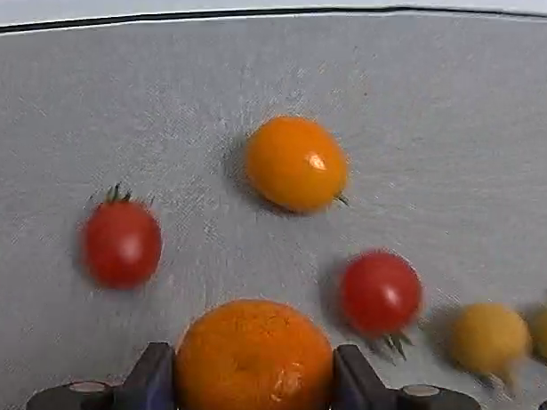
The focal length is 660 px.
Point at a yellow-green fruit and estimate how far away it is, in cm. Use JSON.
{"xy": [489, 337], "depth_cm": 23.3}
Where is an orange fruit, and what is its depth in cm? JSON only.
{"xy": [253, 365], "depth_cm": 13.0}
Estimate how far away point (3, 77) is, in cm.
29.5
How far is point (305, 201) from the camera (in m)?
0.26
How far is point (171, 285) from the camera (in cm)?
25.3
